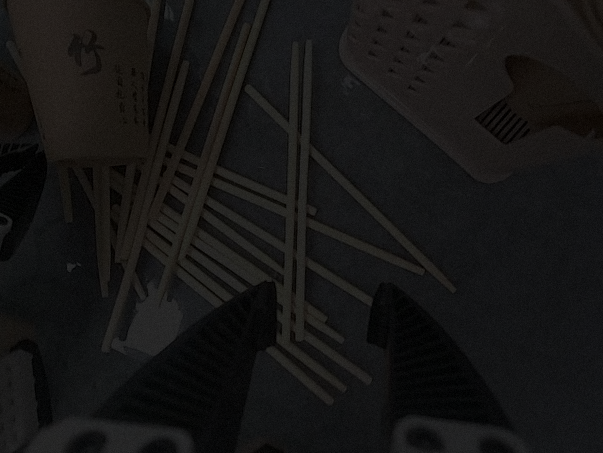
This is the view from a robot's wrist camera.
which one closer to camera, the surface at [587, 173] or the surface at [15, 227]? the surface at [15, 227]
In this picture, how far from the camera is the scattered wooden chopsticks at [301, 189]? 11 in
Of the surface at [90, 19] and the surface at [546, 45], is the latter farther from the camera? no
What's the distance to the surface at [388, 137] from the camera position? 11 in
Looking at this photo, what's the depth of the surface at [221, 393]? 3 in
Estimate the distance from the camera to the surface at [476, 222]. 11 in
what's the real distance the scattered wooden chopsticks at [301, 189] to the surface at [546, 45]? 6 in
